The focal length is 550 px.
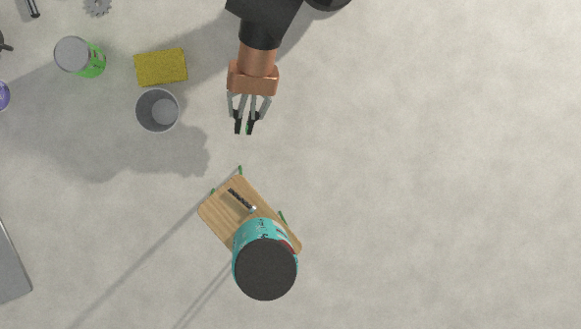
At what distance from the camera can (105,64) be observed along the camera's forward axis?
1077 millimetres

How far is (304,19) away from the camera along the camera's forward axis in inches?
44.02

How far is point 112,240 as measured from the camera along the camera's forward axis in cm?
111.5

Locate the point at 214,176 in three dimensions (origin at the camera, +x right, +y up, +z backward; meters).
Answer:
(-0.156, -0.024, -1.125)

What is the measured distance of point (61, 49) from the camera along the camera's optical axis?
0.960m

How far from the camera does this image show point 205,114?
111.3 centimetres

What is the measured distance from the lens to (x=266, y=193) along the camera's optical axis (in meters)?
1.138

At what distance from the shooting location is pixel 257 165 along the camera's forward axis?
1132 millimetres

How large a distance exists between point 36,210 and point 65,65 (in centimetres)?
32.2

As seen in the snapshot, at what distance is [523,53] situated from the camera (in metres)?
1.168

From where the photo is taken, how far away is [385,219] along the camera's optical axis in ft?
3.830

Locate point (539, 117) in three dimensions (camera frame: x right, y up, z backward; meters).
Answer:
(0.520, 0.098, -1.182)

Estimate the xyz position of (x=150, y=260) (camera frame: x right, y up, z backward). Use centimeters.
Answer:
(-28.9, -19.9, -112.6)
